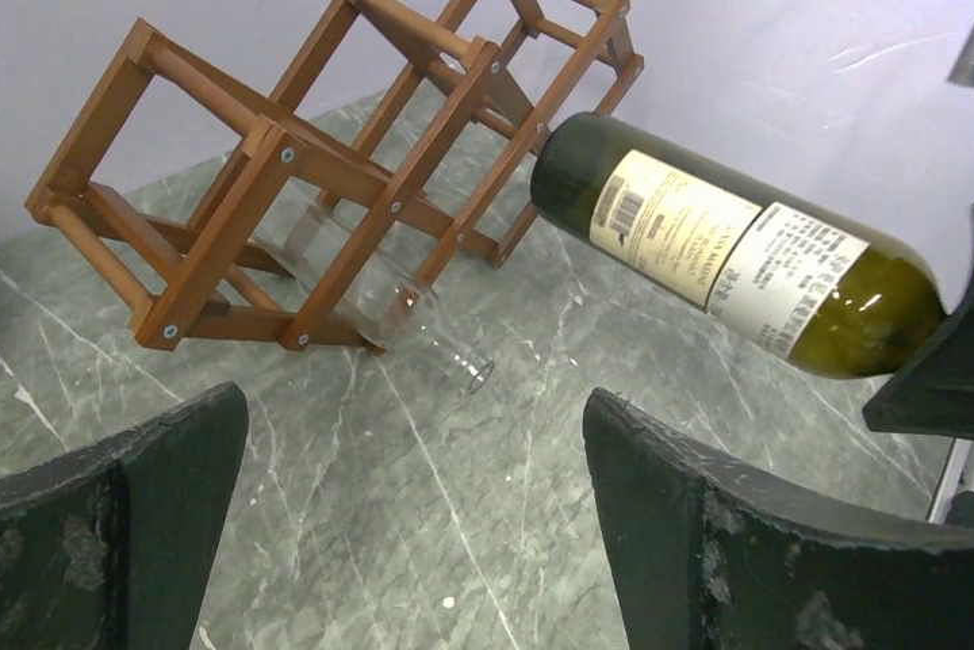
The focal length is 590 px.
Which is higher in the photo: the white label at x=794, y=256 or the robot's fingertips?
the white label at x=794, y=256
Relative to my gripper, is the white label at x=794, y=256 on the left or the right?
right
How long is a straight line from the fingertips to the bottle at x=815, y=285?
around 21.5 centimetres
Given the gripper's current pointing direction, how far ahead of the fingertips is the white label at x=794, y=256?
around 11.7 centimetres
